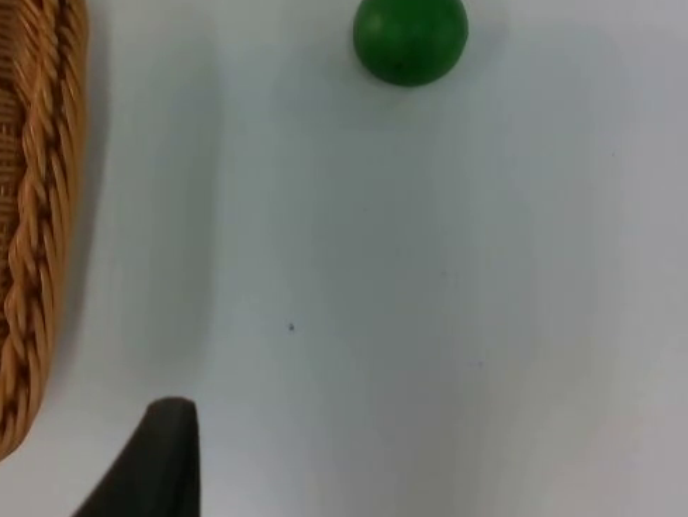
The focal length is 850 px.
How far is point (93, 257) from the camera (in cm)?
35.0
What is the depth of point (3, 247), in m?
0.336
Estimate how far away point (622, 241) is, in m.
0.343
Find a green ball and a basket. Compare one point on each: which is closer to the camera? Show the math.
Green ball: pixel (410, 30), depth ≈ 33.1 cm
Basket: pixel (48, 216), depth ≈ 29.2 cm
Compare the depths: 29.2 < 33.1
Closer to the camera: basket
